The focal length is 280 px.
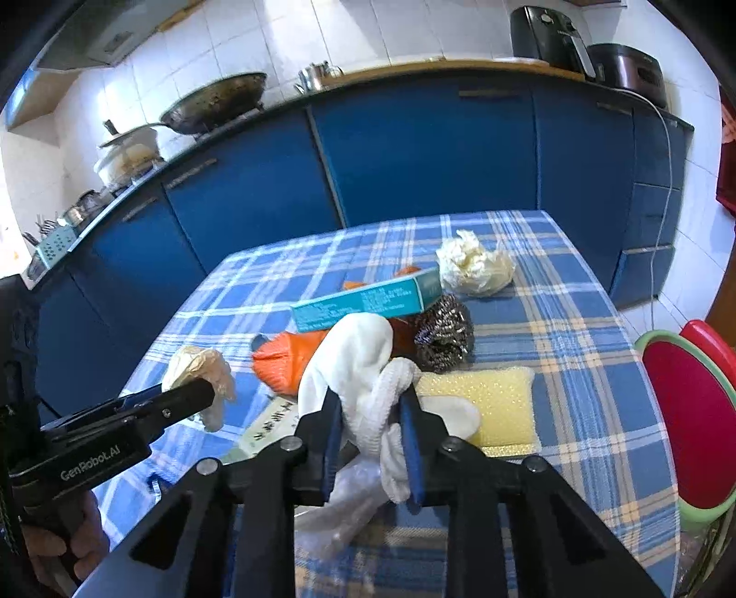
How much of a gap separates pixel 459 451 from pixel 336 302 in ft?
0.37

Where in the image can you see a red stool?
(690, 414)

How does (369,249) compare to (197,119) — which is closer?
(369,249)

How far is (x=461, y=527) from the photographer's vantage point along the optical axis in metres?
0.05

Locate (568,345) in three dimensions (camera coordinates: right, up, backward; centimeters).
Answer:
(15.2, -2.0, -17.5)

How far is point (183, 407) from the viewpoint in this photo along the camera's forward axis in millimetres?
130

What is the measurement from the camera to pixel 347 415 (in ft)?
0.35

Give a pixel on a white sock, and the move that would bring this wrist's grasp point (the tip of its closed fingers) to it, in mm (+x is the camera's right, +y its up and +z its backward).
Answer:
(357, 368), offset (-6, 16, 15)

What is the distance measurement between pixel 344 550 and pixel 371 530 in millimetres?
20

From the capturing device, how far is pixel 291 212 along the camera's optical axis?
0.56 meters

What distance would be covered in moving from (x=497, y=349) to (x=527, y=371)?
43 mm

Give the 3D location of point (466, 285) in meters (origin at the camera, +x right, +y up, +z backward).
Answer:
(0.082, 0.028, -0.225)

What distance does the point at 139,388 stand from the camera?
0.26 metres

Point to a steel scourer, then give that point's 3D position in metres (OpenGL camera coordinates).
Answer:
(444, 334), at (0.048, -0.010, -0.173)

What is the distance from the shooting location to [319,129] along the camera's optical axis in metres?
0.45

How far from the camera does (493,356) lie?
7.47 inches

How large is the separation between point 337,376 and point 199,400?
9.8 centimetres

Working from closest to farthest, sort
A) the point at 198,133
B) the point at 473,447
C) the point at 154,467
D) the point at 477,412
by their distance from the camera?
the point at 473,447
the point at 477,412
the point at 154,467
the point at 198,133

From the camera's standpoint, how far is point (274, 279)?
358mm

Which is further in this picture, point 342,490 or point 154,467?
point 154,467

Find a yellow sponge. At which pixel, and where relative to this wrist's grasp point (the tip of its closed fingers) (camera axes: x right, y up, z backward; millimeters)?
(492, 400), offset (68, -10, -14)
